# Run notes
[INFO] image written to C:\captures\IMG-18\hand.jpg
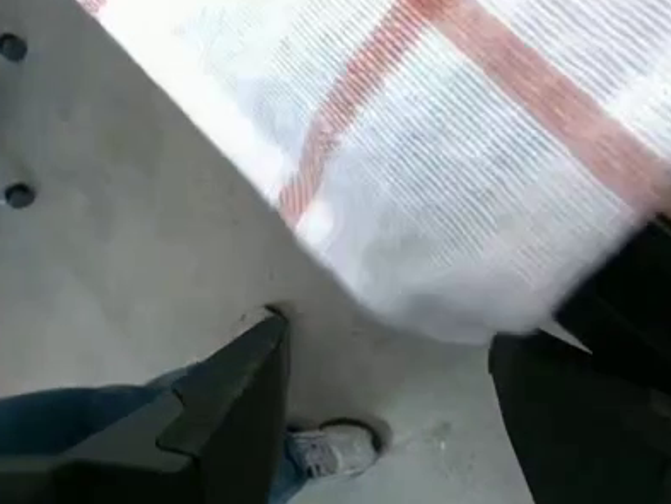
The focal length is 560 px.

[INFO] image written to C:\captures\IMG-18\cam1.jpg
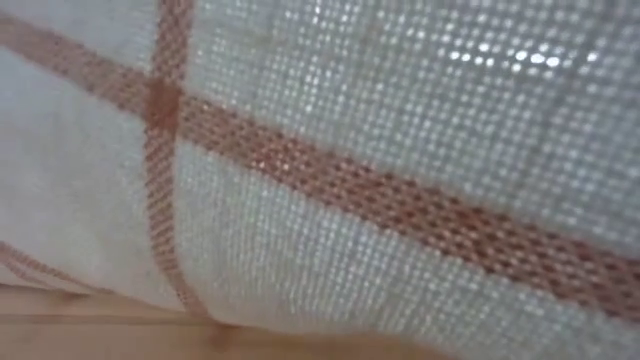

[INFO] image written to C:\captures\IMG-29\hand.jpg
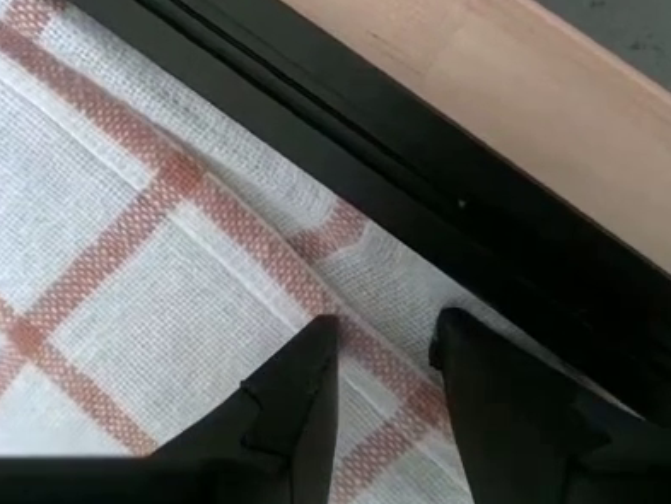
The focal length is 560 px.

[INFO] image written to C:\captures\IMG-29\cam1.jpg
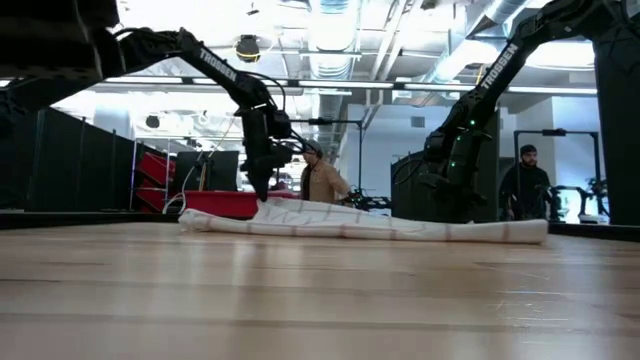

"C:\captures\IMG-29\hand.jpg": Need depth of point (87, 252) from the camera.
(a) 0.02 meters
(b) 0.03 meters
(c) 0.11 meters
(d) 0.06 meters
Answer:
c
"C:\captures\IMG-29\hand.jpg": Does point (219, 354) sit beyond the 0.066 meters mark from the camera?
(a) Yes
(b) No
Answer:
a
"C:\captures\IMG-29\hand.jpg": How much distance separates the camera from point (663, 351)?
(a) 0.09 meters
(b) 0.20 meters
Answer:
a
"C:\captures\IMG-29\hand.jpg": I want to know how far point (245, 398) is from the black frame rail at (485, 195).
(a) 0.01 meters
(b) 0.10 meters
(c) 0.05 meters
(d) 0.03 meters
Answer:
c
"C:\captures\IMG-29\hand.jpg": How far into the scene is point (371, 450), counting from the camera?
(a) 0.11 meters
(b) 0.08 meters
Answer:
a
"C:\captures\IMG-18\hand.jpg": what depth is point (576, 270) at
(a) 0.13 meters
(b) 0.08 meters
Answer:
b
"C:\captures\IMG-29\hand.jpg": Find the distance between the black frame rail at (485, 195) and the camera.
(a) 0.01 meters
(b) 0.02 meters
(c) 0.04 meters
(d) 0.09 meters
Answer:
d
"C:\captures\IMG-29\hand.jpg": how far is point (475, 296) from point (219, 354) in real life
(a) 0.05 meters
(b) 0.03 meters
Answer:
a
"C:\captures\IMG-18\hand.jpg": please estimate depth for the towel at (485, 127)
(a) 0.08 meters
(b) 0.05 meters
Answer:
a
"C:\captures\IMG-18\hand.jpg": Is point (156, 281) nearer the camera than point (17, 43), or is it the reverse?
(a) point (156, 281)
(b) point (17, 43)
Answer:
a
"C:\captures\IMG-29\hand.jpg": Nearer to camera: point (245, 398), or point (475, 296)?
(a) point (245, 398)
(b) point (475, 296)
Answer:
a
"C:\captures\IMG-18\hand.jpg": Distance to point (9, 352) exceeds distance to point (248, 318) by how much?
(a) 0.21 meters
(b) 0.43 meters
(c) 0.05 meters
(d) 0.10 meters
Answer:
b
